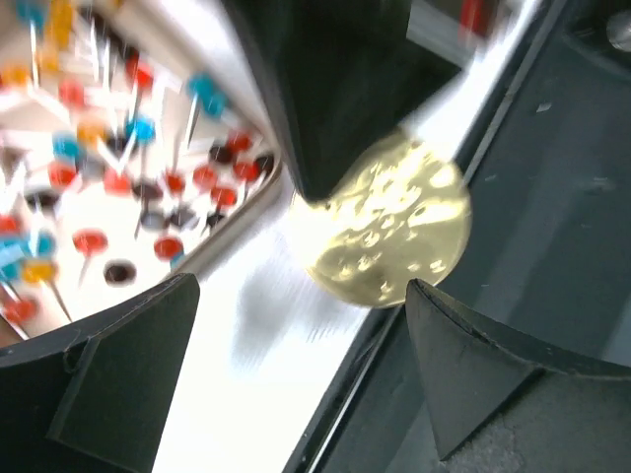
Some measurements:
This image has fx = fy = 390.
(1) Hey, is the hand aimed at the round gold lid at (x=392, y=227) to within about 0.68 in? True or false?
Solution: false
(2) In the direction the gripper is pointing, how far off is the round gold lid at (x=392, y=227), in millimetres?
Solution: About 37 mm, forward only.
